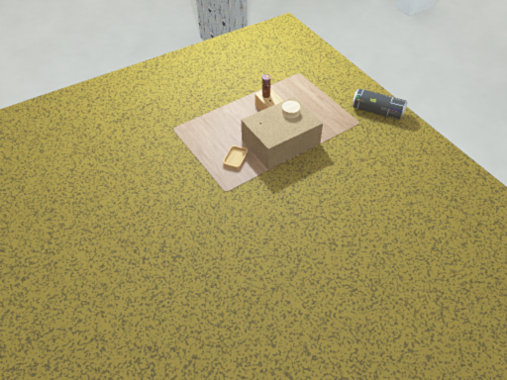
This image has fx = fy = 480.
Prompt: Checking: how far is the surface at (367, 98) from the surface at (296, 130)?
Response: 24.3 centimeters

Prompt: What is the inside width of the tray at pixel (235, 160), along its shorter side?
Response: 4.0 centimeters

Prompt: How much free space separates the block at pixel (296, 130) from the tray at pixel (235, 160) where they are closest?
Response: 1.1 centimeters

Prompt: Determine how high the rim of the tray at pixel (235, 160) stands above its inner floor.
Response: 0.8 centimeters

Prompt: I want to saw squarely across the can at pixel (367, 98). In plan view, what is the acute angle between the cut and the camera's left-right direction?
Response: 65°

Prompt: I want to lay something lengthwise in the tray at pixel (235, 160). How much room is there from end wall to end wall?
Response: 6.1 centimeters

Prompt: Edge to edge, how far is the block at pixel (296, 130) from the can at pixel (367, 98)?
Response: 14.8 centimeters

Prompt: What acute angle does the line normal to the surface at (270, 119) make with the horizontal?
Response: 90°

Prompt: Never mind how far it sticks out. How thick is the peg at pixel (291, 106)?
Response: 4.4 centimeters

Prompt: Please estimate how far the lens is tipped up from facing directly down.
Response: 40°

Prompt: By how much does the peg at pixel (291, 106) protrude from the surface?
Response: 1.9 centimeters

